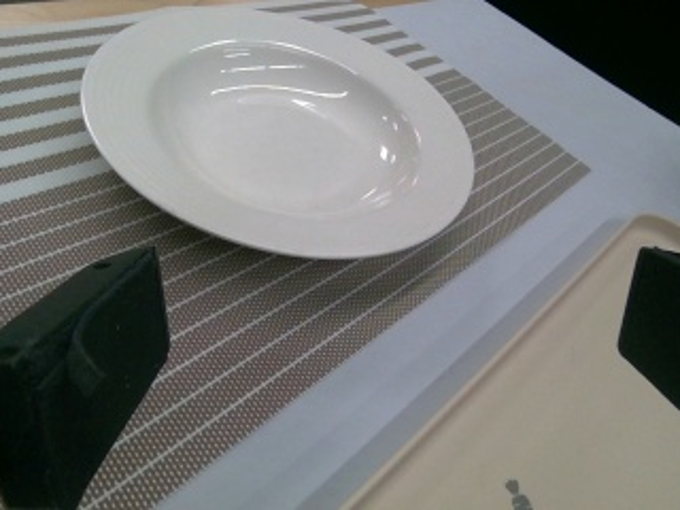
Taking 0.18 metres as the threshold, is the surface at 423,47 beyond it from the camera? yes
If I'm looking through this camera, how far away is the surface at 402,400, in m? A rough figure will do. ~0.20 metres
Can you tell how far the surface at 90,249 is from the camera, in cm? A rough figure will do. ~21 centimetres
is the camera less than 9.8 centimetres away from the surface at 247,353 no
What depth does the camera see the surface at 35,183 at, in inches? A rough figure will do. ~9 inches
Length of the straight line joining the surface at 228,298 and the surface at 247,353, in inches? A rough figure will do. ~1 inch
